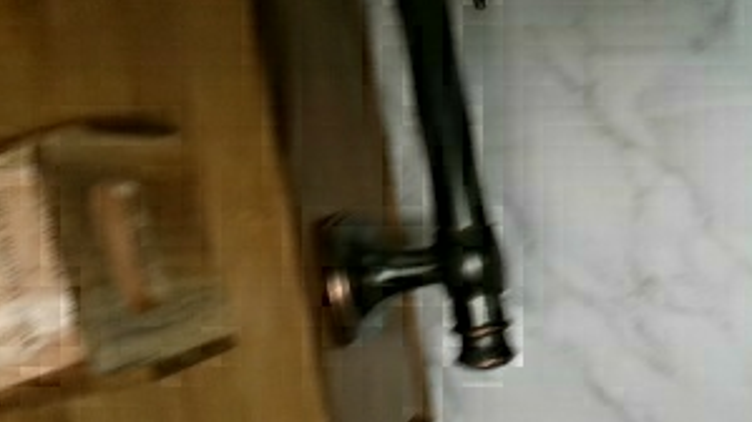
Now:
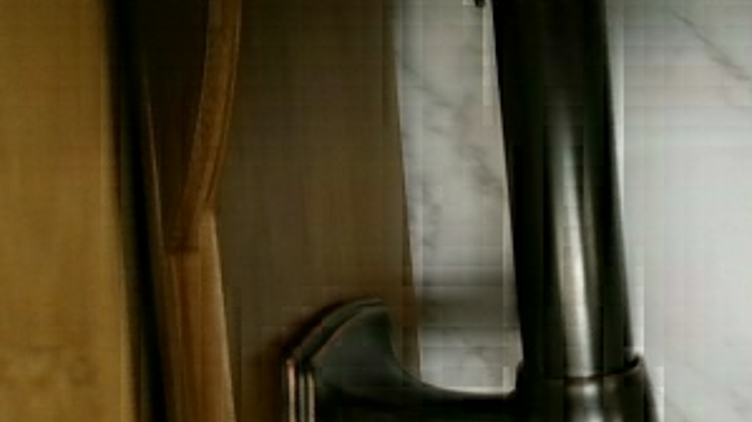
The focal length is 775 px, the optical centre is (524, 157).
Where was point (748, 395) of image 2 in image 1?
[601, 272]
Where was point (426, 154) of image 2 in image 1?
[402, 151]
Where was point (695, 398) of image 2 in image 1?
[571, 277]
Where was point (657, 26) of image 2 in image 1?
[528, 64]
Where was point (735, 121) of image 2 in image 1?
[577, 114]
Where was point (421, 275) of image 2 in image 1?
[405, 223]
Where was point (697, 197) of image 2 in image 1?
[561, 159]
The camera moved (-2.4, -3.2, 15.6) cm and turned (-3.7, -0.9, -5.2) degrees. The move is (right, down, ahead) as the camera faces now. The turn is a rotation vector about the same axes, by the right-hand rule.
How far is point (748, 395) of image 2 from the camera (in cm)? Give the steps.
In image 1: (601, 272)
Lens distortion: small
Corrected for the turn = (601, 272) rotated by (3.7, 0.9, 5.2) degrees = (604, 228)
Parallax in y = 228 − 395 = -167 px
Pixels from centre = 228 − 157 = 71 px
Depth = (focal length × move down − pixels from centre × move ahead) ÷ parallax = (775 × (-3.2) − 71 × 15.6) ÷ (-167) = (-2480 − 1107.6) ÷ (-167) = -3587.6 ÷ (-167) = 21.5 cm
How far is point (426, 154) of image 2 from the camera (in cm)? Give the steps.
In image 1: (402, 151)
Lens distortion: small
Corrected for the turn = (402, 151) rotated by (3.7, 0.9, 5.2) degrees = (417, 90)
Parallax in y = 90 − 154 = -64 px
Pixels from centre = 90 − 157 = -67 px
Depth = (focal length × move down − pixels from centre × move ahead) ÷ parallax = (775 × (-3.2) − (-67) × 15.6) ÷ (-64) = (-2480 − (-1045.2)) ÷ (-64) = -1434.8 ÷ (-64) = 22.4 cm
